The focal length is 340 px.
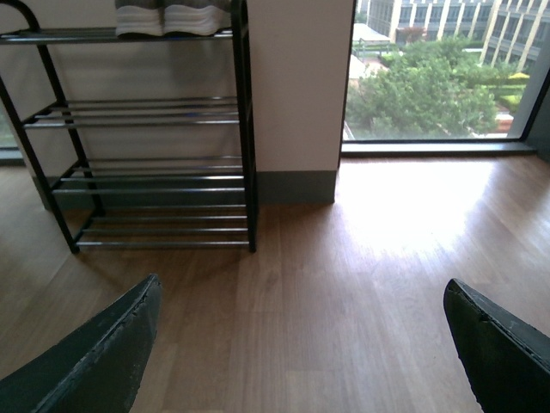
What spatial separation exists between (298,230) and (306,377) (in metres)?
0.44

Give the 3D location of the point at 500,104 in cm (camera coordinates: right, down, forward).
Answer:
(85.7, -40.4, 129.0)

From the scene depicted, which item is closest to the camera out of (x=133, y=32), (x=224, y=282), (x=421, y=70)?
(x=133, y=32)

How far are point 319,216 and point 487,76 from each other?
840mm

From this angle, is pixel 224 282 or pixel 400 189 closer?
pixel 224 282

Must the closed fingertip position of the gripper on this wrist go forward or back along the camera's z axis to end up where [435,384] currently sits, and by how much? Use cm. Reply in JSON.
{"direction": "forward", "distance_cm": 49.2}

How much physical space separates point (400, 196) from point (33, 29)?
1054 mm

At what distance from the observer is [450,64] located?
121.0 cm

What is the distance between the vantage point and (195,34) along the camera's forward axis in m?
0.60

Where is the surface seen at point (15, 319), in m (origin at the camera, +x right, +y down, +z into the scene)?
(-0.549, 0.231, 0.717)

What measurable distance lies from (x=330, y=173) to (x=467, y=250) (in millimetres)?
422

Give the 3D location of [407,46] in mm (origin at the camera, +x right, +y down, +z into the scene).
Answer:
(459, -571, 1179)

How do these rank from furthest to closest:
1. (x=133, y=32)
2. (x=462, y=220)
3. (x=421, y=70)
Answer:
(x=421, y=70)
(x=462, y=220)
(x=133, y=32)

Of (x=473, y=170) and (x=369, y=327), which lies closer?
(x=369, y=327)

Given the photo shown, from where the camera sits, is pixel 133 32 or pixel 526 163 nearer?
pixel 133 32

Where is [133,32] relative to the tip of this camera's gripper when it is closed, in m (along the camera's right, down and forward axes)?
(-0.253, -0.331, 0.486)

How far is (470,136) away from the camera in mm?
1351

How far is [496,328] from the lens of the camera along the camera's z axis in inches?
3.05

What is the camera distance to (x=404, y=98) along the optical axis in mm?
1273

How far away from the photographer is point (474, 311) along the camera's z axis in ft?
0.28

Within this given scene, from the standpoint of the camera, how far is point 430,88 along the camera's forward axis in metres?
1.25

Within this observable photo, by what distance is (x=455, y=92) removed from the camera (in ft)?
4.13

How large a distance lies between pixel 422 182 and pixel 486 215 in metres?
0.24

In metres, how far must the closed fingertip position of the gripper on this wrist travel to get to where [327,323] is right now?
0.65

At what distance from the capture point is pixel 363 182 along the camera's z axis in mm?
1196

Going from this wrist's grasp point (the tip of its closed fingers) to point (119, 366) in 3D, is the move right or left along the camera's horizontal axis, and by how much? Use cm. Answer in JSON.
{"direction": "left", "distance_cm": 4.3}

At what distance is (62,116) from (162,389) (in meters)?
0.67
